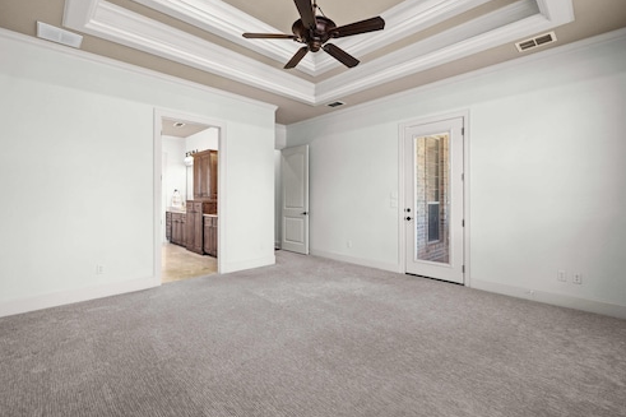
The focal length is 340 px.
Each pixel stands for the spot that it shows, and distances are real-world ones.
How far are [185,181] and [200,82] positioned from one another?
4.86 metres

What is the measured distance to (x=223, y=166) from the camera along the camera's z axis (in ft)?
16.9

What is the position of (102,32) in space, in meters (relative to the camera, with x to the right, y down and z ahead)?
(-2.06, -1.72, 3.32)

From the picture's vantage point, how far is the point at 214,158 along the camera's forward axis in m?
6.69

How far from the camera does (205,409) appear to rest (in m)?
1.85

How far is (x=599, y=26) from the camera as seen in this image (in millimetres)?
3191

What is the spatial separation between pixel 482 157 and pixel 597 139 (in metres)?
1.12

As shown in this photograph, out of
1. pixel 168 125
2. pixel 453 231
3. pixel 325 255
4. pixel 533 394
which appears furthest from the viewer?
pixel 168 125

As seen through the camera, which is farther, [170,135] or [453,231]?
[170,135]

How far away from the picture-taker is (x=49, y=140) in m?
3.57

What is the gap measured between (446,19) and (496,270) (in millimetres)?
2929

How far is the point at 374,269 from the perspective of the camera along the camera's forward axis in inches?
213

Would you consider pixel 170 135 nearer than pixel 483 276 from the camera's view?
No

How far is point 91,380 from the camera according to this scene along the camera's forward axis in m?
2.14

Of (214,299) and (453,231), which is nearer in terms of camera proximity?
(214,299)

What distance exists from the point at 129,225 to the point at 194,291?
1.15 meters

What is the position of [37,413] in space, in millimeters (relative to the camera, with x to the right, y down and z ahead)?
(-1483, 1106, 1799)

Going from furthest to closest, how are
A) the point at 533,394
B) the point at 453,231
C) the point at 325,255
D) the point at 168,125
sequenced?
the point at 168,125
the point at 325,255
the point at 453,231
the point at 533,394

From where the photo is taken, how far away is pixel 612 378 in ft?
7.10

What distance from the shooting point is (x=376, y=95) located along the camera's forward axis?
5156 mm

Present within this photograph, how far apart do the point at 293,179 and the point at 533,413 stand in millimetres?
5625

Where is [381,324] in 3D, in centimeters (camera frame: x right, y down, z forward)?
(64, 108, 310)

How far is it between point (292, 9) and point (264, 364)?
3.34m
